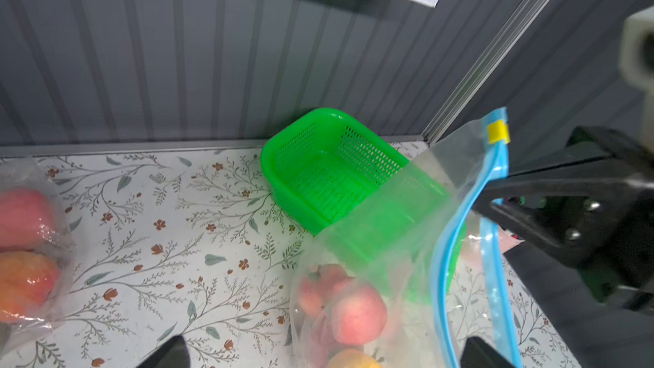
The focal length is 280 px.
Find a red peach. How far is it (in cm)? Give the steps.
Location: (6, 283)
Opposite edges: (8, 252), (8, 322)
Apparent size = 322 - 252 = 70 px
True size: about 7.4 cm
Depth = focal length * true size / apparent size = 280 * 7.4 / 70 = 29.6 cm
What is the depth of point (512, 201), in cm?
17.8
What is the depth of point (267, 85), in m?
0.518
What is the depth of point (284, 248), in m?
0.484
